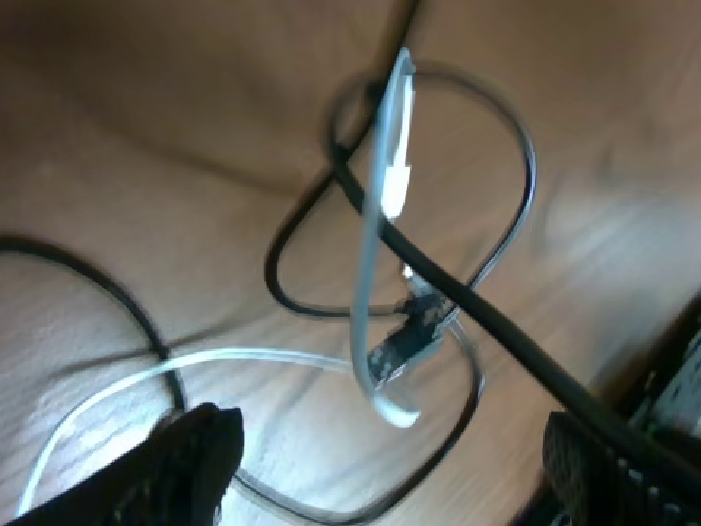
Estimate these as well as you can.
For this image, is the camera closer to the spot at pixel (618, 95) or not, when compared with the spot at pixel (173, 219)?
nope
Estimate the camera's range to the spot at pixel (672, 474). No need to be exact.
6 cm
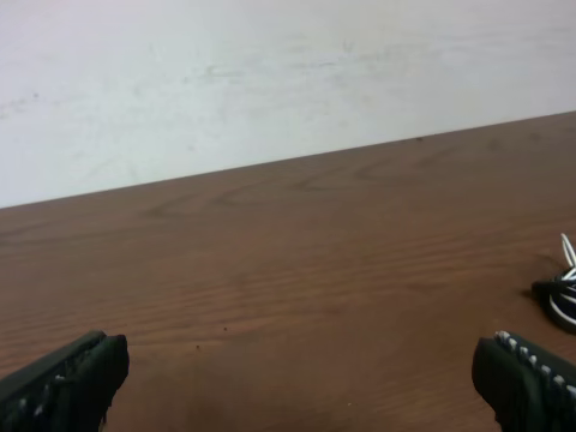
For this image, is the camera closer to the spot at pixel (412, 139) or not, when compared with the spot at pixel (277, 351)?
nope
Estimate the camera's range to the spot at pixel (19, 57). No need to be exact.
47 cm
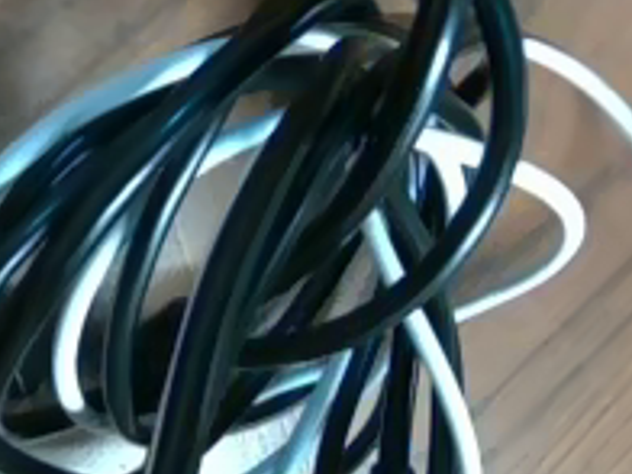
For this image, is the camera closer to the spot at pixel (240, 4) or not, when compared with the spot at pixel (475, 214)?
nope
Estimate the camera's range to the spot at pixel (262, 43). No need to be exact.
11 cm
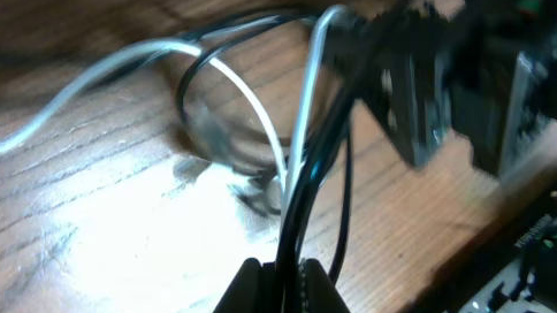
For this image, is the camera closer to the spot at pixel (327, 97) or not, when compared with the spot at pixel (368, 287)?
yep
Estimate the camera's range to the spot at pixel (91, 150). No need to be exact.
16 cm
